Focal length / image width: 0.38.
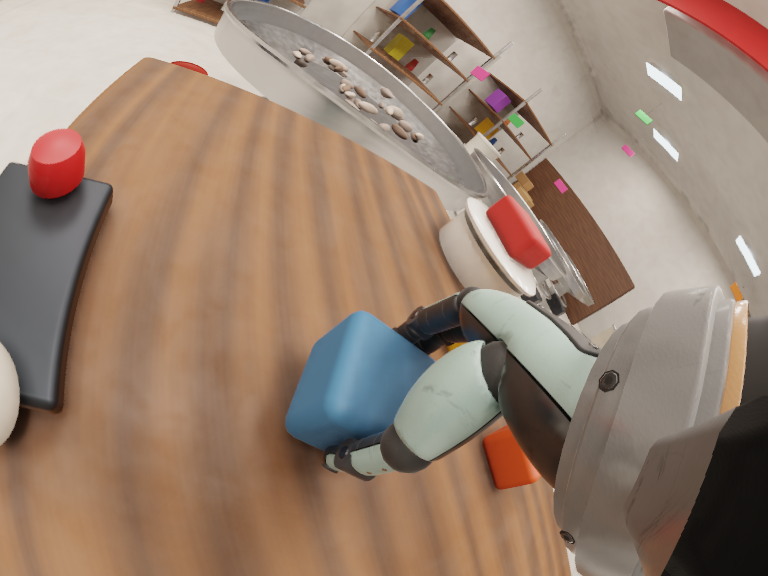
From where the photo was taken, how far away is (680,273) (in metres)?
4.754

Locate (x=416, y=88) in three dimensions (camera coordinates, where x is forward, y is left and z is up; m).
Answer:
(5.493, -0.722, 4.430)

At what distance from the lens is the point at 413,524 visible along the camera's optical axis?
15.7cm

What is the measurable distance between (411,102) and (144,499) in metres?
2.494

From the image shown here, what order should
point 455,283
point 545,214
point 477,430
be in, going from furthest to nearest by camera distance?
point 545,214 → point 455,283 → point 477,430

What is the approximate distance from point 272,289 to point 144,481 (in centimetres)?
14.2

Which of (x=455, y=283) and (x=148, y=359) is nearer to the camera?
(x=148, y=359)

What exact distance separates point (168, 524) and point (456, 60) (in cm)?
723.9

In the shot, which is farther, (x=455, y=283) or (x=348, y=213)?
(x=455, y=283)

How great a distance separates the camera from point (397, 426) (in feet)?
0.270

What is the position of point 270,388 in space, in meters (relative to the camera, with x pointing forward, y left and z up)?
(0.152, 0.064, -0.057)

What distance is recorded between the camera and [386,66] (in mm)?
4451

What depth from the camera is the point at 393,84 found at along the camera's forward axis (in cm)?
194.8

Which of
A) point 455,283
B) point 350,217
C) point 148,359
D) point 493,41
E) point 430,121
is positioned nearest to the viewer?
point 148,359

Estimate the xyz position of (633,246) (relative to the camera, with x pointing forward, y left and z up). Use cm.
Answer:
(583.9, -665.5, 110.7)

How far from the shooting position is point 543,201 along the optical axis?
6.758 metres

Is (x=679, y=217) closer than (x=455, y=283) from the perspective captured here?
No

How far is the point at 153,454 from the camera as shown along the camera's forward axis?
0.090 meters

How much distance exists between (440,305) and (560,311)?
17.005 feet

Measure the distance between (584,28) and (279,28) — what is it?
23.021 feet

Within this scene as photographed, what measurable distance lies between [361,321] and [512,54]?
306.96 inches

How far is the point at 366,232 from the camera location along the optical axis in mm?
304

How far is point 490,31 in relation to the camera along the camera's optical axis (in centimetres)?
434.0
